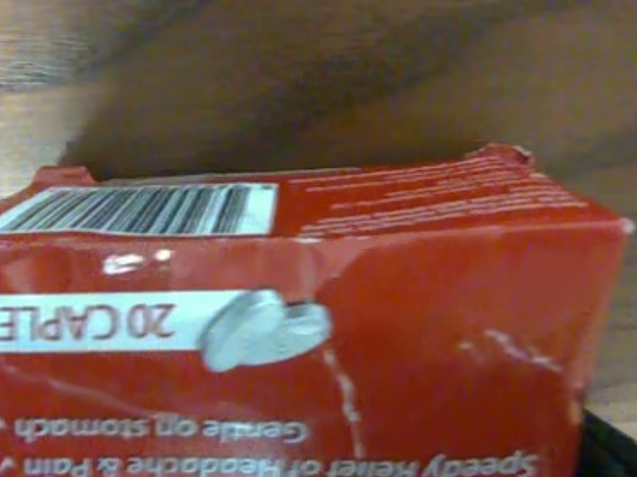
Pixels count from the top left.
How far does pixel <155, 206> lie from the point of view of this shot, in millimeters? 67 millimeters.
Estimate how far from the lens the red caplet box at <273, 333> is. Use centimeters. 5.8 centimeters.
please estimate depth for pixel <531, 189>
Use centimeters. 6.8 centimeters.
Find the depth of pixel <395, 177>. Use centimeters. 7.6 centimeters.
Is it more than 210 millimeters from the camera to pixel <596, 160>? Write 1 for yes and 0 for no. 0
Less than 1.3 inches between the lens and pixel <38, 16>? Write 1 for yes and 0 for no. 0
